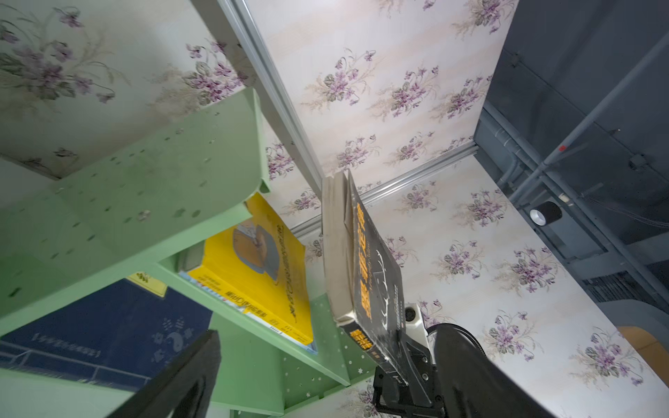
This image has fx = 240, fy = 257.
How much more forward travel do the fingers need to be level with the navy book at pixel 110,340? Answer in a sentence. I'd say 84 millimeters.
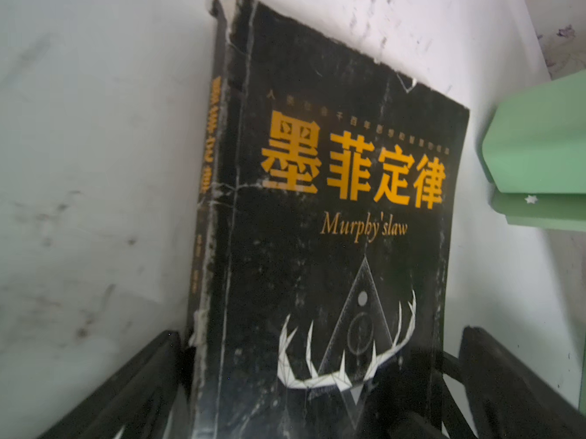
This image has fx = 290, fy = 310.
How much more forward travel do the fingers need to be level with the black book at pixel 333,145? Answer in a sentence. I'd say 52 millimeters.
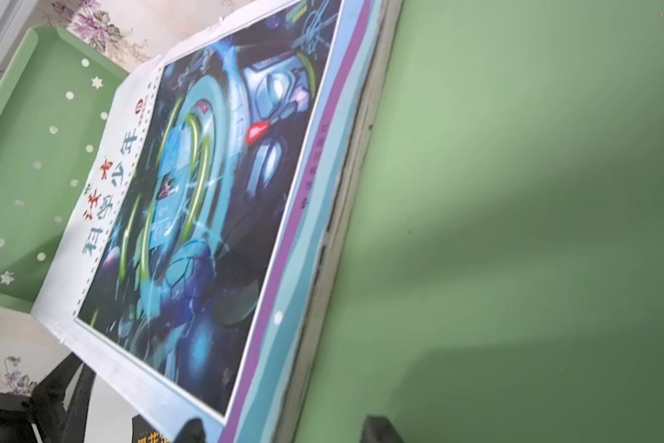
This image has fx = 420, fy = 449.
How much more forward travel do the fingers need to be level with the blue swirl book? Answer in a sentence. I'd say 76 millimeters.
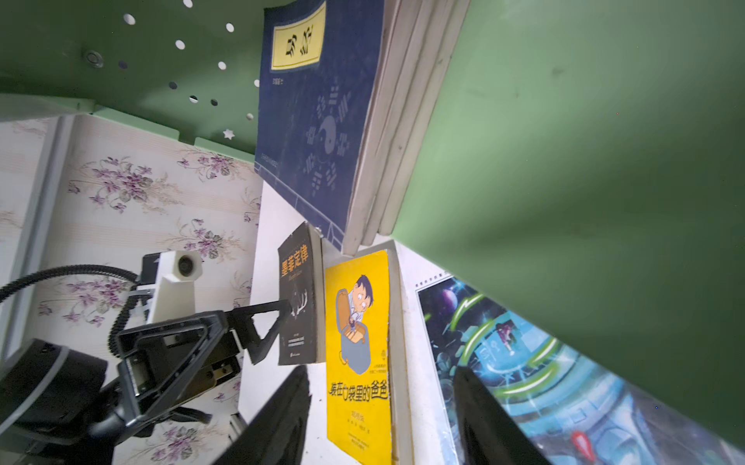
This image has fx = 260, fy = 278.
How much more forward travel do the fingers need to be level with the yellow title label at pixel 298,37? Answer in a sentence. I'd say 164 millimeters.
